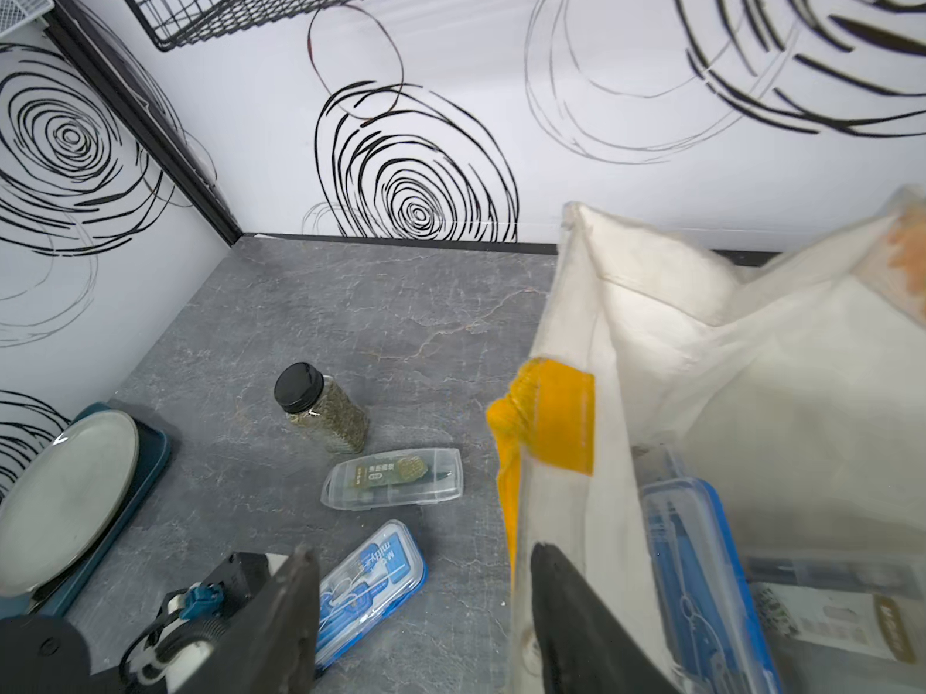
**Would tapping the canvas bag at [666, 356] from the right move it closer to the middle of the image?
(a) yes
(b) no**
a

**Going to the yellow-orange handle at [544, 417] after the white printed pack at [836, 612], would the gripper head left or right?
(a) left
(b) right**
a

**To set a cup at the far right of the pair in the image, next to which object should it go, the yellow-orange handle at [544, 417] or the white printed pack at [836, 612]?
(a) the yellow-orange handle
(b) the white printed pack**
b

